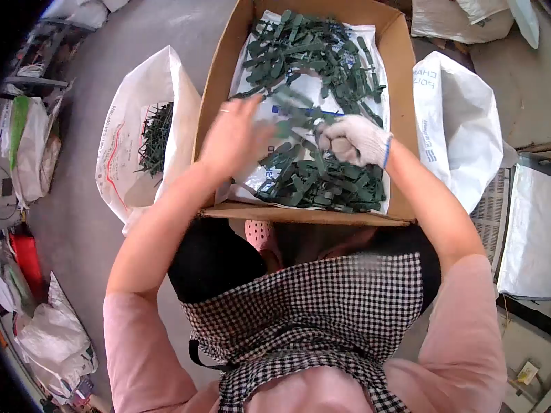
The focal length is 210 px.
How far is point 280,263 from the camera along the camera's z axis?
71.2 cm

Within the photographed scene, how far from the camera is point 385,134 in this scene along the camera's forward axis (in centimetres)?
28.0

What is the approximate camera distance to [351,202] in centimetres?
50.6

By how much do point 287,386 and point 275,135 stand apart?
0.554m

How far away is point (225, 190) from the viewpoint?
0.512 meters

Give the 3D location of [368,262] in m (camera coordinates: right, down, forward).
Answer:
(0.175, 0.107, 0.364)

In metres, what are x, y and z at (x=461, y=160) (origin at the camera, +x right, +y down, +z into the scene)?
(0.454, -0.122, 0.365)

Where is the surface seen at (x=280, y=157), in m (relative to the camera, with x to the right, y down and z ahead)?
(0.013, -0.132, 0.561)

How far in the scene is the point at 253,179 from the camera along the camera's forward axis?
566 millimetres

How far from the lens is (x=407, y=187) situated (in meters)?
0.267

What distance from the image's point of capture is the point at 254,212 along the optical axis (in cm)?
40.9

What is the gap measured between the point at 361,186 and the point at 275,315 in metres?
0.367

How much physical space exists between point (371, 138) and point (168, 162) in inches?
15.16

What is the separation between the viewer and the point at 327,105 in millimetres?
577

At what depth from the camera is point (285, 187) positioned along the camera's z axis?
55.3 cm
